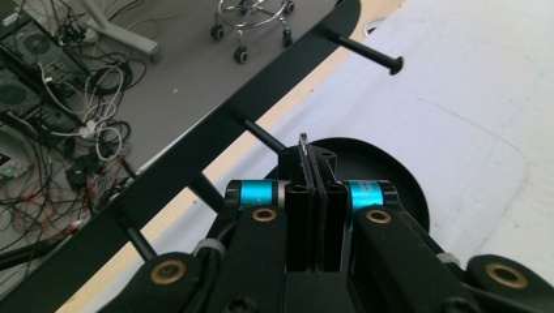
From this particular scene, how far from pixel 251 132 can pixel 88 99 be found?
59.81 inches

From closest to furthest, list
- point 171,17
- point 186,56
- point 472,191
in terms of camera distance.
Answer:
point 472,191 → point 186,56 → point 171,17

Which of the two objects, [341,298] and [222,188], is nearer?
[341,298]

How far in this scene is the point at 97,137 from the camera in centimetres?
123.4

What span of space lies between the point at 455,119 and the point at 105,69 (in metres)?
1.548

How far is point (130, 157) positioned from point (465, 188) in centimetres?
120.3

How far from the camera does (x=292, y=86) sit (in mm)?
148

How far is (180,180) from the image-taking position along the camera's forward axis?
5.00 inches

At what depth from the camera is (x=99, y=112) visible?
1300 mm

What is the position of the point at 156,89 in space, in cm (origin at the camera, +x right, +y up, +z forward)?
(-57.0, 31.7, 133.0)

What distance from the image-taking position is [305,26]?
1372 millimetres

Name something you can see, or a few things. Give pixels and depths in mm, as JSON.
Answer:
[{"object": "peg bar", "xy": [216, 150], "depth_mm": 133}]

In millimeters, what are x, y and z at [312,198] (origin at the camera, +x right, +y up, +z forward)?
(10, -12, 83)

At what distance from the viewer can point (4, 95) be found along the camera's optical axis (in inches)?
39.91

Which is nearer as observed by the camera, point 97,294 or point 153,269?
point 153,269

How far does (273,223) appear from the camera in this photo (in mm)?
69

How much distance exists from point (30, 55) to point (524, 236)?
160.4 cm

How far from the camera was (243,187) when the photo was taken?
3.57 inches
